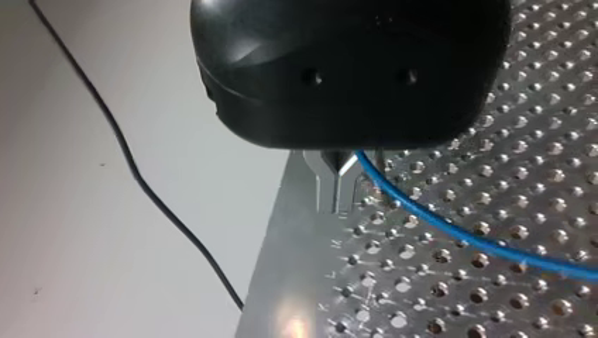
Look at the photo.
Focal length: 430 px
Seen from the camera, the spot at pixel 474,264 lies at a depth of twenty-five centimetres.
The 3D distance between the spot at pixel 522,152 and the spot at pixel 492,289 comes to nine centimetres.
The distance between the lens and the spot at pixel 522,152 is twenty-seven centimetres.
